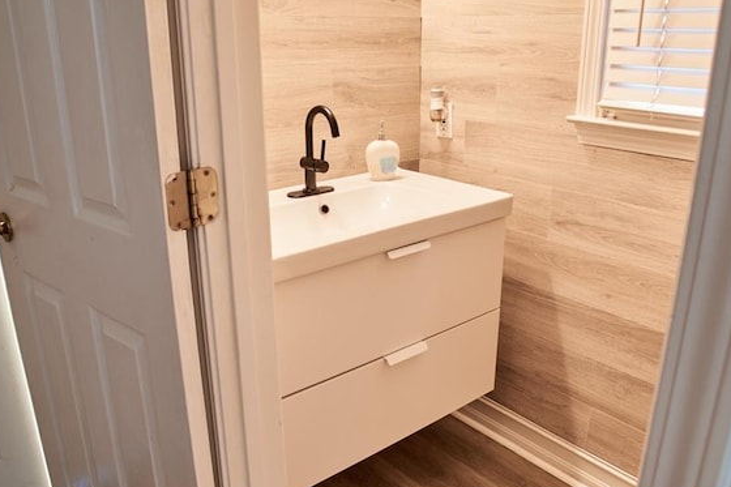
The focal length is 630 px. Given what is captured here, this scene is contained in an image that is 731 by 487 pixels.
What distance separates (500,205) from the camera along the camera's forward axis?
5.85 ft

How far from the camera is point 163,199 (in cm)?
91

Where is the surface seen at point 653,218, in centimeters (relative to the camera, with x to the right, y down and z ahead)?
(74, -6, 164)

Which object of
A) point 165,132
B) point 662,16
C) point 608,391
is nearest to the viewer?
point 165,132

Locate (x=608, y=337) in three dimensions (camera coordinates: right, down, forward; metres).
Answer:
(0.70, 0.27, 1.80)

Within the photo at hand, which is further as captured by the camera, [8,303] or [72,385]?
[8,303]

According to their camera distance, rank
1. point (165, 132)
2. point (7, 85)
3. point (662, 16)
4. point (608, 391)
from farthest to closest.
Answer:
point (608, 391) → point (662, 16) → point (7, 85) → point (165, 132)

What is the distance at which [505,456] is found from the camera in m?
2.09

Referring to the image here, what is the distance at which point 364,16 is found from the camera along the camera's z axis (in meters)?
1.95

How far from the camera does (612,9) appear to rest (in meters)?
1.63

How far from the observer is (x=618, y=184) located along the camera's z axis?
5.56 feet

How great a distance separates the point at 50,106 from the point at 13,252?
429 mm

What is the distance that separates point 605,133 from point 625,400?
755 mm

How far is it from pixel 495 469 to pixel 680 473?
5.25 ft

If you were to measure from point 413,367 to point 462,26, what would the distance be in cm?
107

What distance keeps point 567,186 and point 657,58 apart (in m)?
0.41

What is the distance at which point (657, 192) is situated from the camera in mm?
1615

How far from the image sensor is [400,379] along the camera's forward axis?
5.54 feet

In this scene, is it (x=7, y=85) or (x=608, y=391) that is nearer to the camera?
(x=7, y=85)

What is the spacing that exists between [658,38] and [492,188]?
65 centimetres

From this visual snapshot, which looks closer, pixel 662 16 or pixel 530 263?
pixel 662 16

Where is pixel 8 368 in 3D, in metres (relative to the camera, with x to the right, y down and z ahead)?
(-0.92, 0.32, 1.61)

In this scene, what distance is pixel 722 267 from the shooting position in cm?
46
